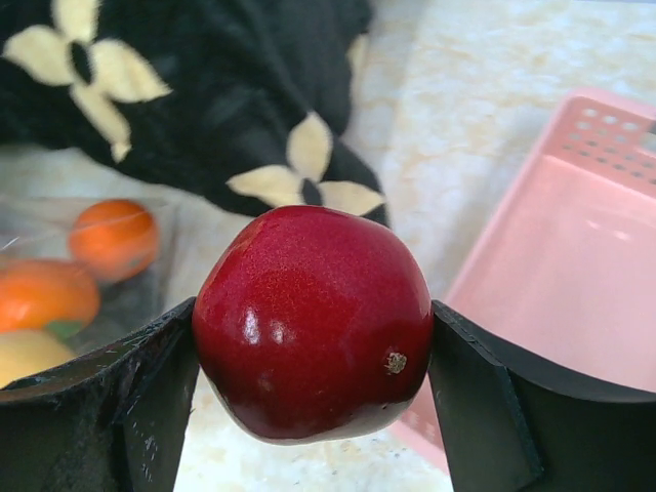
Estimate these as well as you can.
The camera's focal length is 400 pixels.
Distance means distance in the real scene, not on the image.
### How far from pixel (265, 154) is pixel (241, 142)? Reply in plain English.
Between pixel (241, 142) and pixel (265, 154), the distance is 0.022 m.

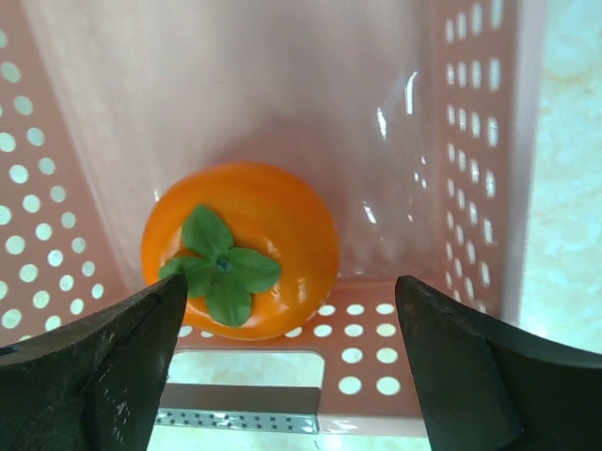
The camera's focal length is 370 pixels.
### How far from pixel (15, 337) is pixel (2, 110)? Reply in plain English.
Between pixel (2, 110) and pixel (15, 337), the distance is 0.105 m.

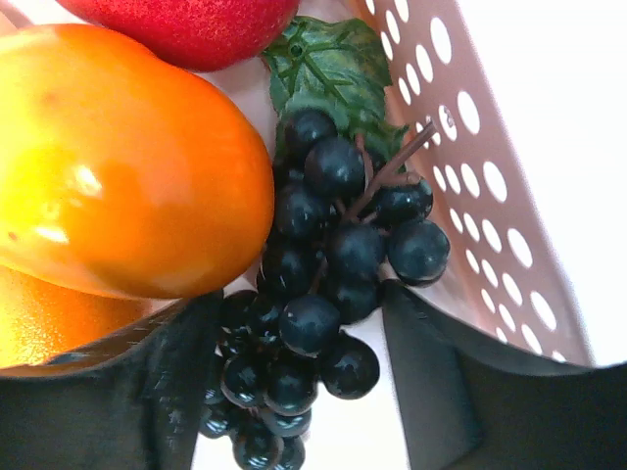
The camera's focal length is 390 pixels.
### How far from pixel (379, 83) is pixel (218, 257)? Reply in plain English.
Between pixel (218, 257) and pixel (379, 83), the distance is 0.086 m.

